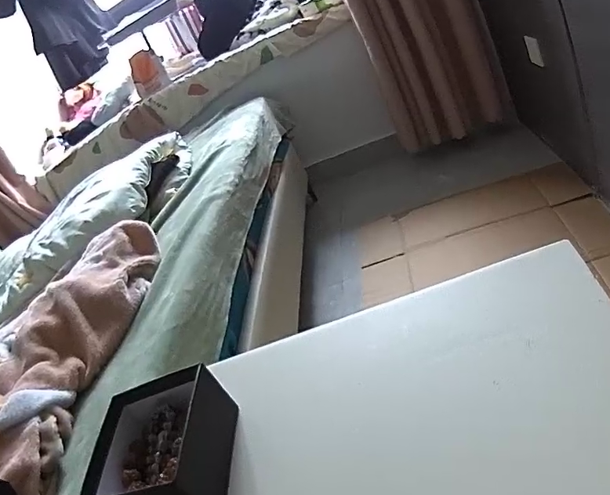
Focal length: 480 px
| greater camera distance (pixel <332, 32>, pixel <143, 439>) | Pixel <332, 32> |
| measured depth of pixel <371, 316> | 0.4 m |
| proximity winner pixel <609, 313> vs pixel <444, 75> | Pixel <609, 313> |
